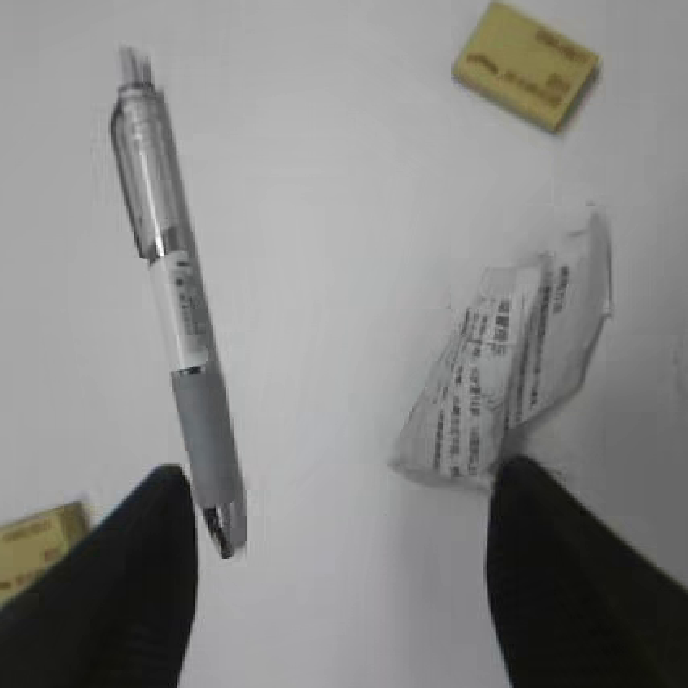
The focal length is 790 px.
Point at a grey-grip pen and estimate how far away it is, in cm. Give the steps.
Position in the image: (173, 324)
Edges: (123, 49), (228, 557)
Apparent size = sqrt((228 - 123)^2 + (557 - 49)^2) = 519 px
Physical size ≈ 14.9 cm
Distance = focal length * physical size / apparent size = 790 * 14.9 / 519 = 22.7 cm
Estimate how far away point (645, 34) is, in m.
0.212
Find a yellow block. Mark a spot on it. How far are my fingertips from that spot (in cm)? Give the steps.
Where the fingertips would meet: at (342, 523), depth ≈ 12.1 cm
Yellow block: at (526, 63), depth ≈ 20.6 cm
Forward = object depth - fingertip depth = 20.6 - 12.1 = 8.5 cm
Right of the fingertips ≈ 4.7 cm
Down from the fingertips ≈ -10.2 cm
Distance = sqrt(forward^2 + right^2 + down^2) = sqrt(8.5^2 + 4.7^2 + (-10.2)^2) = 14.1 cm
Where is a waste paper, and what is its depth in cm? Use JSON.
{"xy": [509, 369], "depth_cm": 17.9}
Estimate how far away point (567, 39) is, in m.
0.205
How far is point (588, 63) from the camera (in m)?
0.204
